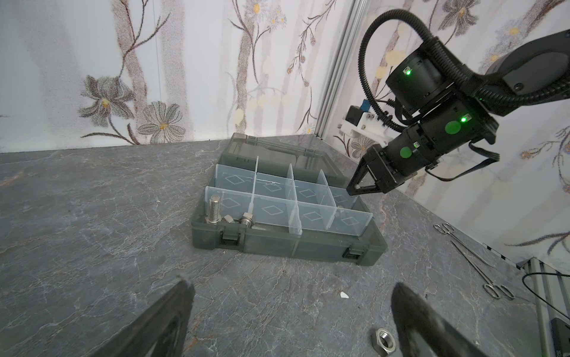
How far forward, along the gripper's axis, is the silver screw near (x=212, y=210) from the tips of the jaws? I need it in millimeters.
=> 176
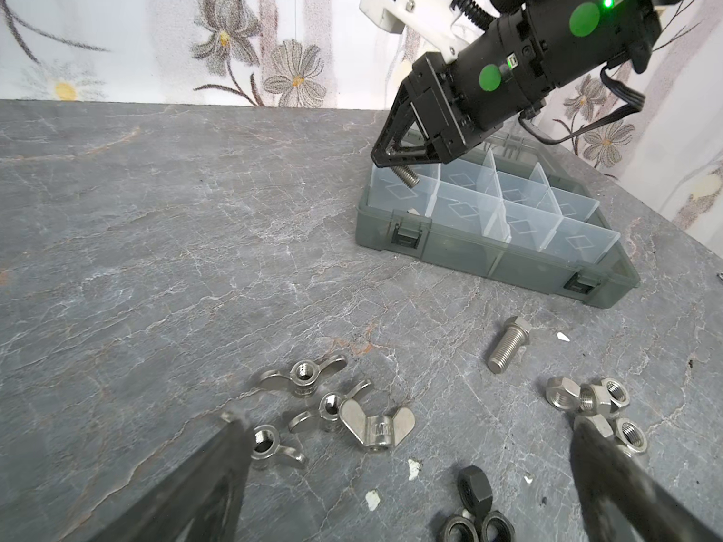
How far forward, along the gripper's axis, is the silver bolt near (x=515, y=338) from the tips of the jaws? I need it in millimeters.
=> 157
